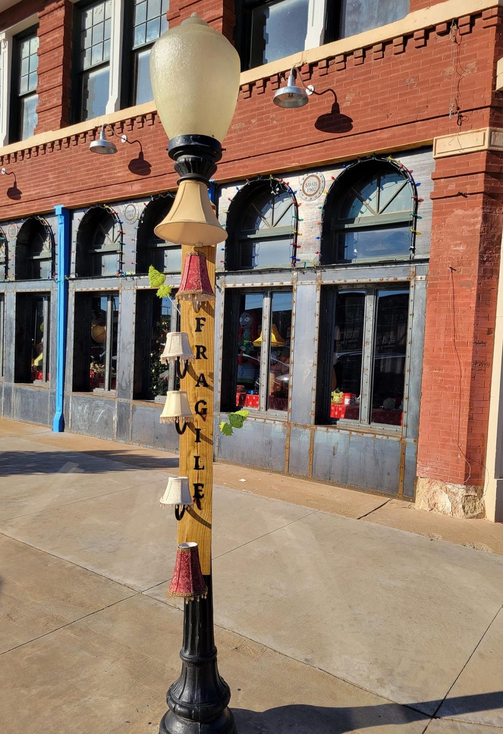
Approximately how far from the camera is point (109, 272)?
10.3 meters

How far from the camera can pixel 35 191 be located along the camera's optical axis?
11180 millimetres

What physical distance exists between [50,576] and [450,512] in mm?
4248

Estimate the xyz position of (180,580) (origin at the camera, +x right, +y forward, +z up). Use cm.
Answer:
(-31, 244, -95)

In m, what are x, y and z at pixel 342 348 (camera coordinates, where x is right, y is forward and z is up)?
(1.23, 7.45, 0.25)

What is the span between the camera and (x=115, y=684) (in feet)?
10.1

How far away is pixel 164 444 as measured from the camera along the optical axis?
9.09 m

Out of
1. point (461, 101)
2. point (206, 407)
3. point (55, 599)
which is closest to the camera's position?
point (206, 407)

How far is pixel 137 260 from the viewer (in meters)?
9.51

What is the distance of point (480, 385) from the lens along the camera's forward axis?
612 centimetres

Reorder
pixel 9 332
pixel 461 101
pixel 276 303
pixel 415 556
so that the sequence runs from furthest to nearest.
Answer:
1. pixel 9 332
2. pixel 276 303
3. pixel 461 101
4. pixel 415 556

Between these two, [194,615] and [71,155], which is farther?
[71,155]

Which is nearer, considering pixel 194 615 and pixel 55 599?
pixel 194 615

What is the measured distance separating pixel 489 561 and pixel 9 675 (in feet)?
13.0

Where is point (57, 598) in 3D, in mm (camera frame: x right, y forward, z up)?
(-1422, 4051, -1698)

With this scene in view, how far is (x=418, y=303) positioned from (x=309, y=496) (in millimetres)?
2686

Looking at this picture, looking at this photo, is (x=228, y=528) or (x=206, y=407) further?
(x=228, y=528)

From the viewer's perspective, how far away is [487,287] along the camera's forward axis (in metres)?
6.07

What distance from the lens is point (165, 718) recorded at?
103 inches

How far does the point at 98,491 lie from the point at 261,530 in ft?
7.56

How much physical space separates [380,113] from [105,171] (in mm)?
5157

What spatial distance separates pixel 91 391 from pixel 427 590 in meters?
7.79

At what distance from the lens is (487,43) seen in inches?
238
